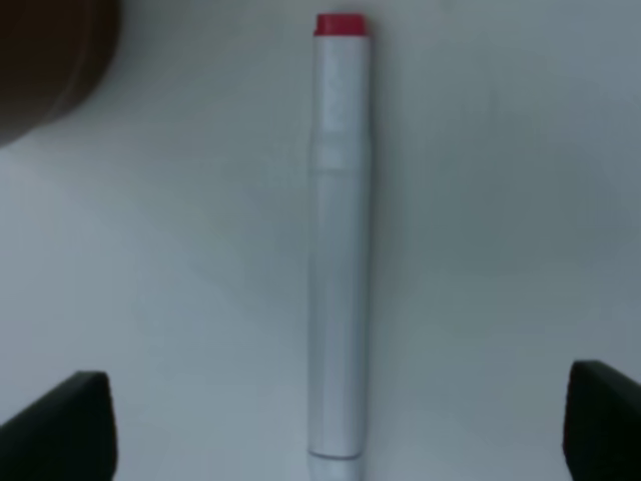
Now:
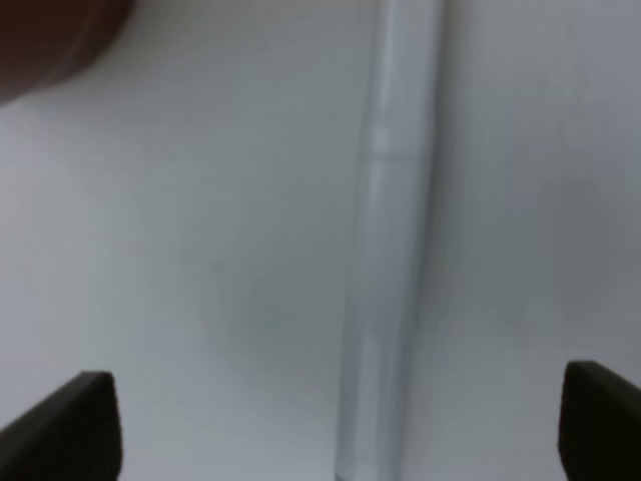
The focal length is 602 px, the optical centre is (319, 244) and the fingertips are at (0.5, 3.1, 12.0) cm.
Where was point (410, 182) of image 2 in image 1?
[351, 194]
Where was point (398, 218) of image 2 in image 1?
[343, 225]
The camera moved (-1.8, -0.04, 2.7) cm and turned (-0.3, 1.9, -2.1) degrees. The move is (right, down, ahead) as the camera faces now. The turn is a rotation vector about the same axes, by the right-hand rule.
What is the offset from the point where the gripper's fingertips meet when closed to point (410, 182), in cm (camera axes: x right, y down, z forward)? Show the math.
Same point in image 1: (351, 194)
Lens distortion: small
Without the rotation = (351, 194) rotated by (0.3, -1.9, 2.1) degrees = (333, 192)
Disparity in x = 333 - 410 = -77 px
Pixels from centre = 333 - 319 = 14 px
Depth = (focal length · move right - pixels from centre · move ahead) / disparity = (602 · (-1.8) - 14 · 2.7) / (-77) = (-1083.6 - 37.8) / (-77) = -1121.4 / (-77) = 14.6 cm
Right of the camera = (x - centre x) · depth / focal length = (410 - 319) · 14.6 / 602 = 2.2 cm
Down from the camera = (y - centre y) · depth / focal length = (182 - 244) · 14.6 / 602 = -1.5 cm
From the fingertips = (right, down, depth) - fingertips = (2.2, -1.5, 14.6) - (0.5, 3.1, 12.0) = (1.7, -4.6, 2.6) cm
Would the fingertips close on that exact spot? no
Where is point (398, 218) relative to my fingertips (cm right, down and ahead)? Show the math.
Same point in image 1: (343, 225)
Lens distortion: small
Without the rotation = (343, 225) rotated by (0.3, -1.9, 2.1) degrees = (324, 222)
Disparity in x = 324 - 398 = -74 px
Pixels from centre = 324 - 319 = 5 px
Depth = (focal length · move right - pixels from centre · move ahead) / disparity = (602 · (-1.8) - 5 · 2.7) / (-74) = (-1083.6 - 13.5) / (-74) = -1097.1 / (-74) = 14.8 cm
Right of the camera = (x - centre x) · depth / focal length = (398 - 319) · 14.8 / 602 = 1.9 cm
Down from the camera = (y - centre y) · depth / focal length = (218 - 244) · 14.8 / 602 = -0.6 cm
From the fingertips = (right, down, depth) - fingertips = (1.9, -0.6, 14.8) - (0.5, 3.1, 12.0) = (1.4, -3.7, 2.8) cm
Would the fingertips close on that exact spot? no
